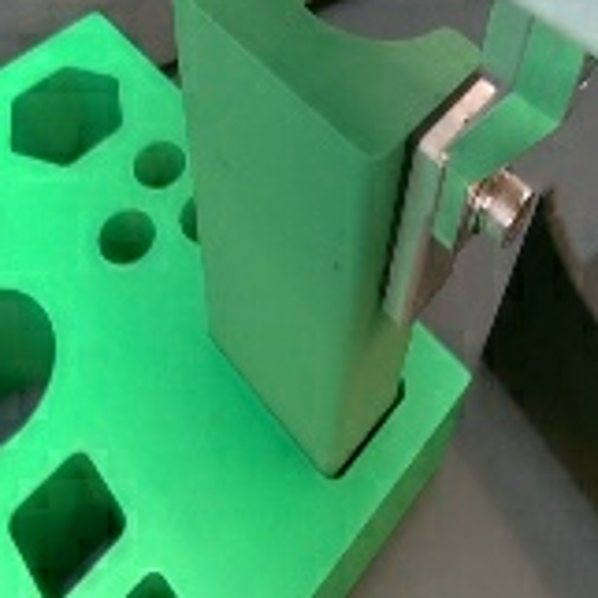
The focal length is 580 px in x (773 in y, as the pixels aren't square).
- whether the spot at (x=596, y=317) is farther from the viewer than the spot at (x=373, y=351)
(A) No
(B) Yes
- B
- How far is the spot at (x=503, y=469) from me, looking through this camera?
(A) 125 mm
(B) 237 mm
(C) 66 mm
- B
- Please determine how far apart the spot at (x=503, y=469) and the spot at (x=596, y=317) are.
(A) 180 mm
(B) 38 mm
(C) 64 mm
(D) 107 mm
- C
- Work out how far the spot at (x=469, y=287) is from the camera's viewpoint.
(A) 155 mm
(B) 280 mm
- B
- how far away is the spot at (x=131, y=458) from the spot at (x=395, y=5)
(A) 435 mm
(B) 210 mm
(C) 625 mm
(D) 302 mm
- D
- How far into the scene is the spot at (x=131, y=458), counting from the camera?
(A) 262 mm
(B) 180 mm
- B
